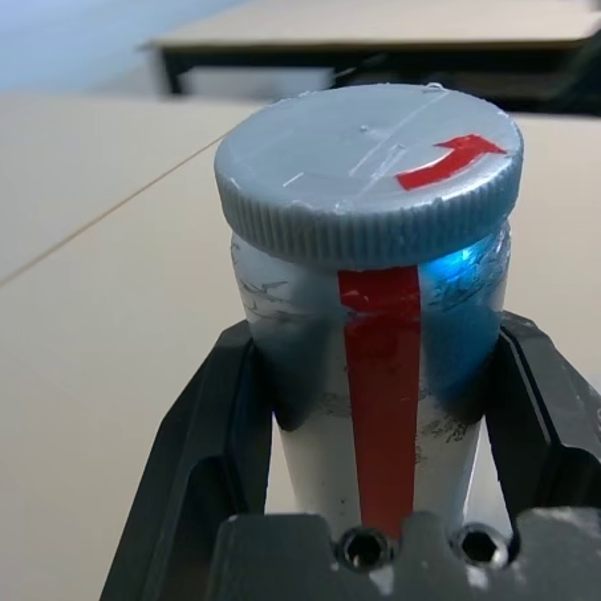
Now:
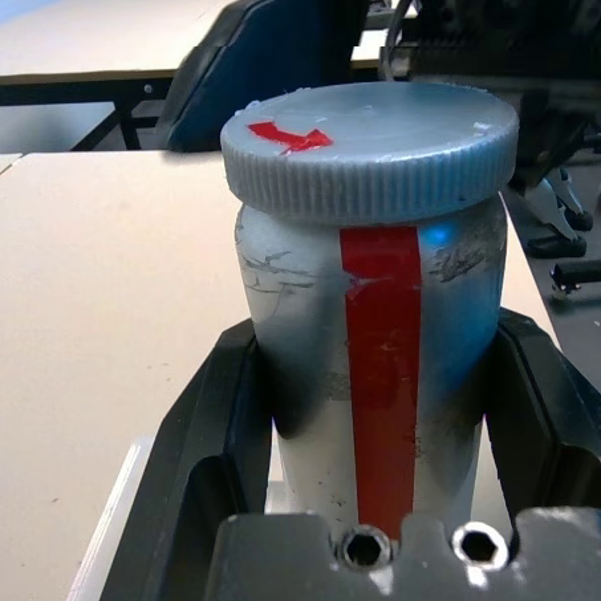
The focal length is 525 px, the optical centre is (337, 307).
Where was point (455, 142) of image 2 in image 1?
moved
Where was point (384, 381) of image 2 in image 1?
moved
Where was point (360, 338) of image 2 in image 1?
moved
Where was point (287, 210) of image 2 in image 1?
moved
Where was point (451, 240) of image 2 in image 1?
moved
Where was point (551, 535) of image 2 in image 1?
on the gripper
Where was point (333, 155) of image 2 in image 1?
moved
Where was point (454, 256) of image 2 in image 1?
moved
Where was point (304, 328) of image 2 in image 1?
moved
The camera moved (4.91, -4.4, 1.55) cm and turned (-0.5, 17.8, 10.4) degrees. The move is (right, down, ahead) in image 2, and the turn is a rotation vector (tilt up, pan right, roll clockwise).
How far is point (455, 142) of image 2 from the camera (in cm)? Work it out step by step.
Same point in image 1: it moved, so can't triangulate
Estimated depth ≈ 8.5 cm
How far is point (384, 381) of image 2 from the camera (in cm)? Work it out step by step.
Same point in image 1: it moved, so can't triangulate
Estimated depth ≈ 10.4 cm
